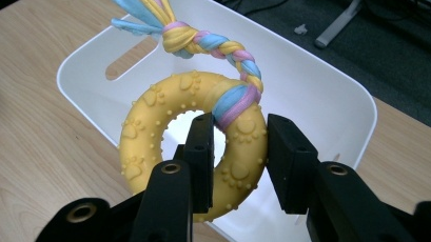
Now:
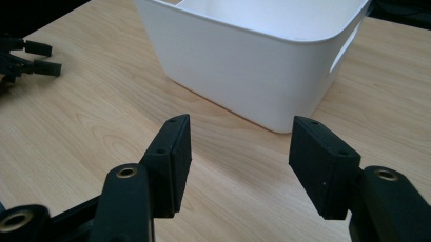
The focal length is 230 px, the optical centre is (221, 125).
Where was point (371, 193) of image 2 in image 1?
on the gripper
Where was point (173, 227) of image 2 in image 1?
out of view
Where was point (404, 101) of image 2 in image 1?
hidden
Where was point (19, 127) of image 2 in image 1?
out of view
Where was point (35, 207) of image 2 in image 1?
on the gripper
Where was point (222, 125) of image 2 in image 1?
hidden
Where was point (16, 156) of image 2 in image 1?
out of view
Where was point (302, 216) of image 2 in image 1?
out of view
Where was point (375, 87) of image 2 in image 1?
hidden
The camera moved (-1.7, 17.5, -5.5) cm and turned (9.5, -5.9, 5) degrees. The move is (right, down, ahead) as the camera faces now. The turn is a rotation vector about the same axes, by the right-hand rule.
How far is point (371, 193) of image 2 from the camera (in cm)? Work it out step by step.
In image 1: it moves with the camera, so can't triangulate
Depth ≈ 6.4 cm
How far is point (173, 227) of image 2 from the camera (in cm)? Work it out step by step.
In image 1: out of view, so can't triangulate
Depth ≈ 24.8 cm
